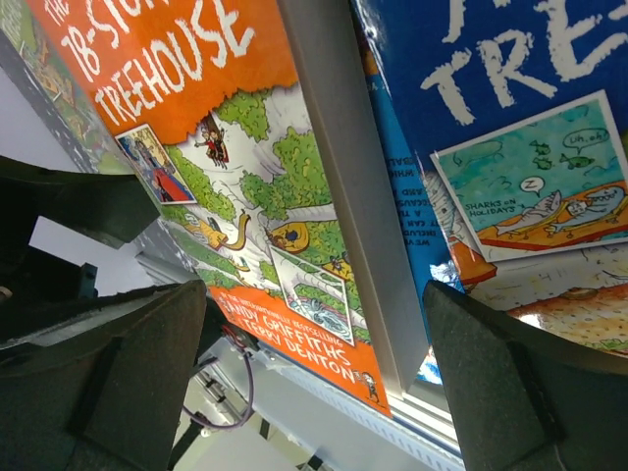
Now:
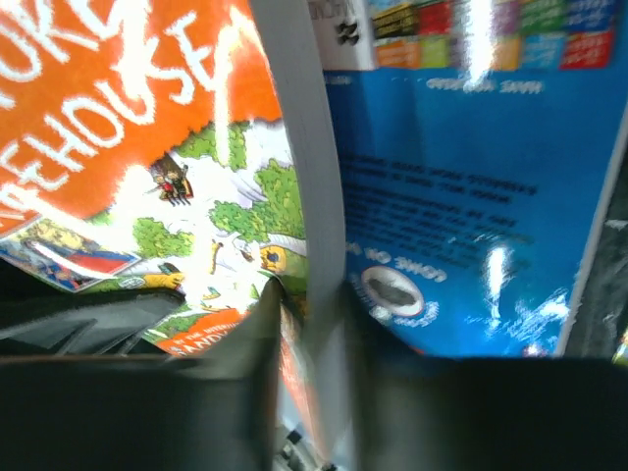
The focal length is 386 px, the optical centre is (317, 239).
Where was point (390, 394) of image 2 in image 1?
on the gripper
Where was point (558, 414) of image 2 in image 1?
on the gripper
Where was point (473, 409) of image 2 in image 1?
on the gripper
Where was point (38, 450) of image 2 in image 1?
on the gripper
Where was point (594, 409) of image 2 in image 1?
on the gripper
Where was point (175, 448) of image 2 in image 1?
on the gripper
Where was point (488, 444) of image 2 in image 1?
on the gripper
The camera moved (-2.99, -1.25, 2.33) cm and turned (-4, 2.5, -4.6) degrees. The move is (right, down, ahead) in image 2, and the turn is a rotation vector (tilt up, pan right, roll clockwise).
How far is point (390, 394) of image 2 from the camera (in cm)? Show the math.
Match in image 1: it moves with the camera, so can't triangulate
Depth ≈ 4.9 cm
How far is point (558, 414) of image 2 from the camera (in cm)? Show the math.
Match in image 1: it moves with the camera, so can't triangulate
Depth ≈ 3.1 cm
